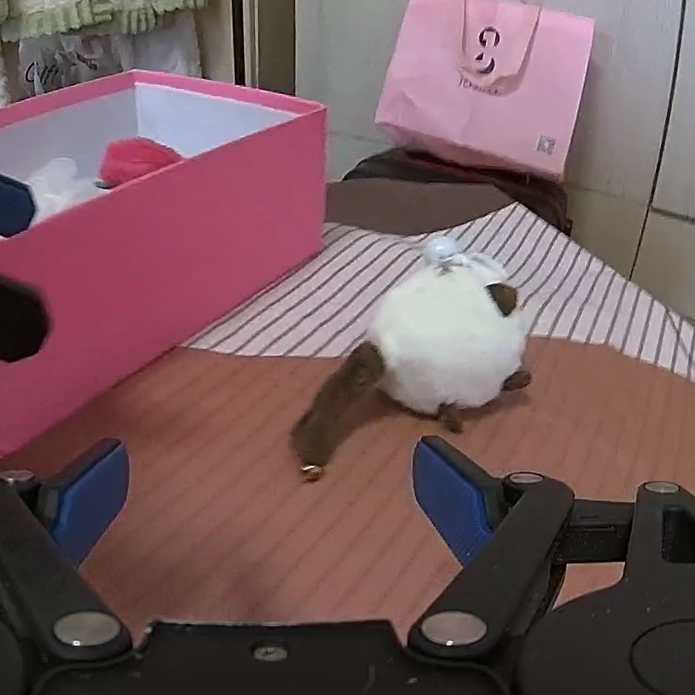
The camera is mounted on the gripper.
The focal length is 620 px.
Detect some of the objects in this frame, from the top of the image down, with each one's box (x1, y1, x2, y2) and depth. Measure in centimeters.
red plush toy: [98, 137, 183, 188]; 38.3 cm
white plush toy: [292, 238, 531, 480]; 28.4 cm

